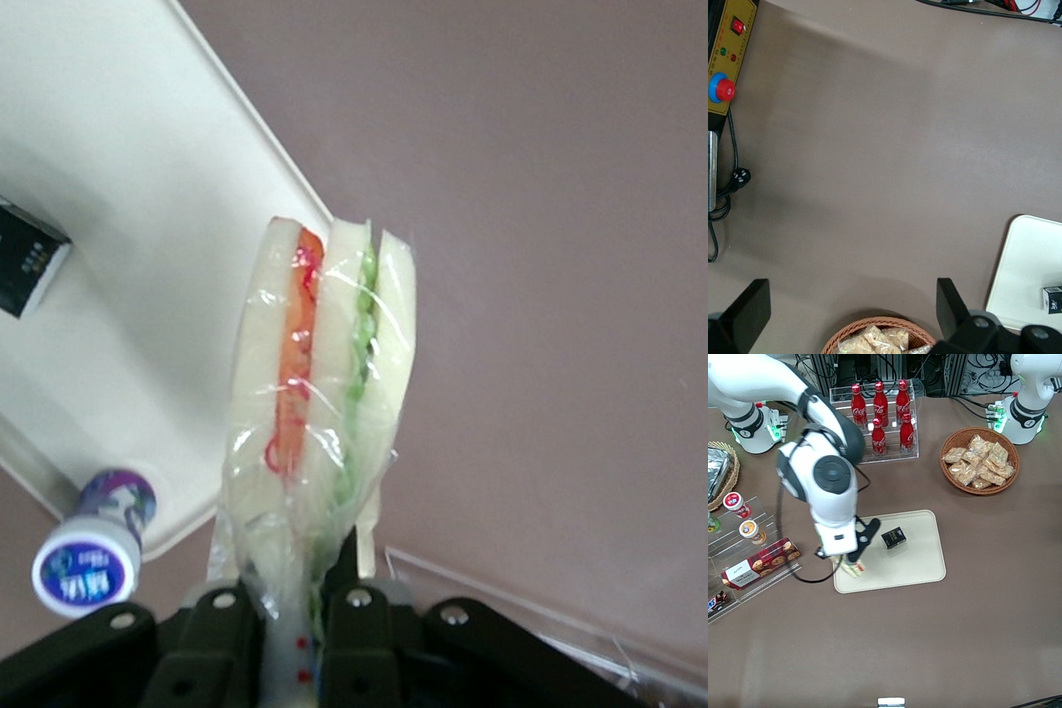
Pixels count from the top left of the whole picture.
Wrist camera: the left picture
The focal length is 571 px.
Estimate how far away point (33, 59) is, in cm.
31.8
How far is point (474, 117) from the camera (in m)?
0.359
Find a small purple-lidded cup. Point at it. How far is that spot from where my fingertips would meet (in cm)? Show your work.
Where the fingertips would meet: at (310, 550), depth ≈ 15.5 cm
Small purple-lidded cup: at (90, 553), depth ≈ 31.1 cm
Forward = object depth - fingertip depth = 31.1 - 15.5 = 15.6 cm
Right of the fingertips ≈ -13.1 cm
Down from the fingertips ≈ 5.6 cm
Total distance = √(forward² + right² + down²) = √(15.6² + (-13.1)² + 5.6²) = 21.1 cm
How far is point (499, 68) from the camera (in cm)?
35.4
